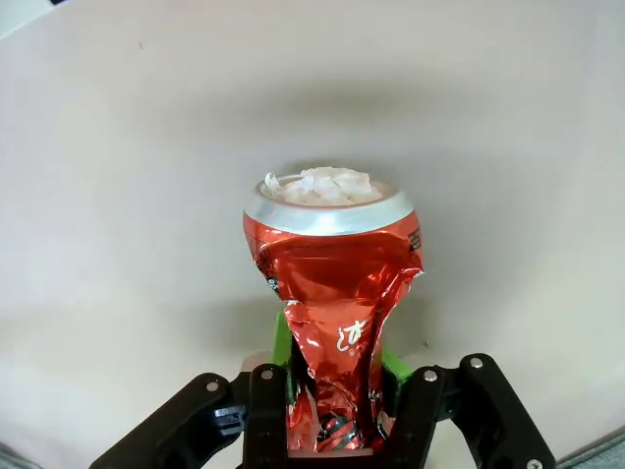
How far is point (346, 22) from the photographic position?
0.459 feet

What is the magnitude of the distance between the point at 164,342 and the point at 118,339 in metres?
0.032

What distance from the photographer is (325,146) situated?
6.01 inches

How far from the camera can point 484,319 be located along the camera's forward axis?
0.543 ft

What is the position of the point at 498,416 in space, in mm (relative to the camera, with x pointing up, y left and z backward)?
(-50, -52, -80)

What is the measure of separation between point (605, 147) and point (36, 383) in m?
0.408

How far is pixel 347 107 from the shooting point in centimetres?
14.8

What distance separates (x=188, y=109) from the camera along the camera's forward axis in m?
0.151

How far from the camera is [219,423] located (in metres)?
0.092

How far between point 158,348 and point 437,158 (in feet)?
0.572

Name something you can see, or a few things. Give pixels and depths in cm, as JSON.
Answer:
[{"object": "red can", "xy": [332, 284], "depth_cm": 10.7}]

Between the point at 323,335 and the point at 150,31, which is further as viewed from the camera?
the point at 150,31

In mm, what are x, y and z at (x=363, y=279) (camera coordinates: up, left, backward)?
(-14, -15, -107)

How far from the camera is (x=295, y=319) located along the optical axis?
0.353 feet

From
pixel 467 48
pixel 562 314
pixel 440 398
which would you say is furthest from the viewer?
pixel 562 314

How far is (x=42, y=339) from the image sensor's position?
0.604 feet

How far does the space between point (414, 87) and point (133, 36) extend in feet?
0.459

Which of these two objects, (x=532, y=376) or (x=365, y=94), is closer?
(x=365, y=94)
